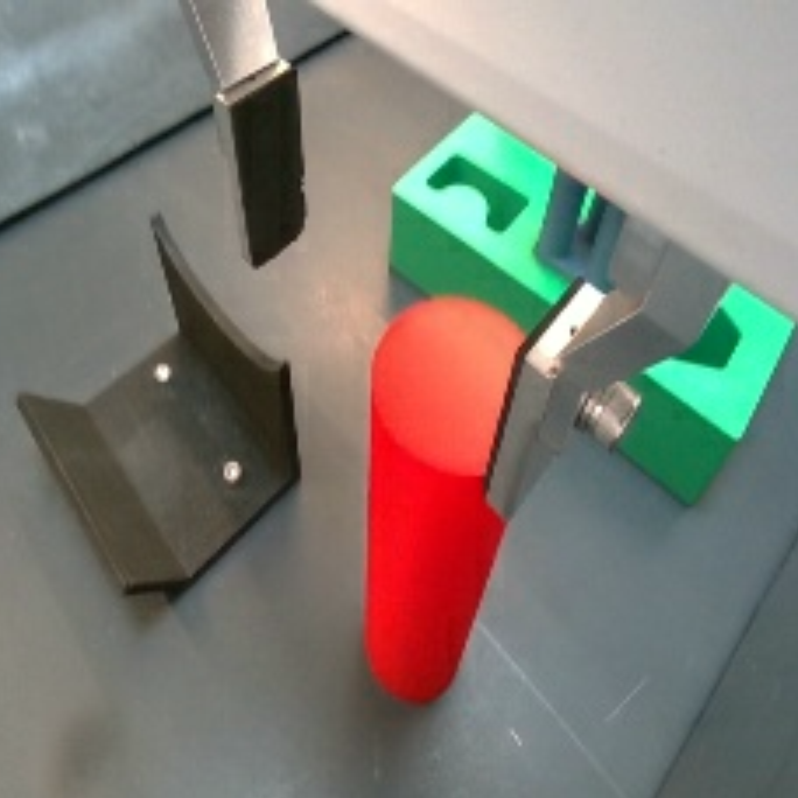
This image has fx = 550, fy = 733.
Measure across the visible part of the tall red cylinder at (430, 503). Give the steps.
True size ~ 14.6 cm
Edges: (410, 697), (453, 300)
Size in pixels = sqrt((453 - 410)**2 + (697 - 300)**2) = 399 px
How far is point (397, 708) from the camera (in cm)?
26.3
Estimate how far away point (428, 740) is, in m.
0.257
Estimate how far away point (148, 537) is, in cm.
28.8
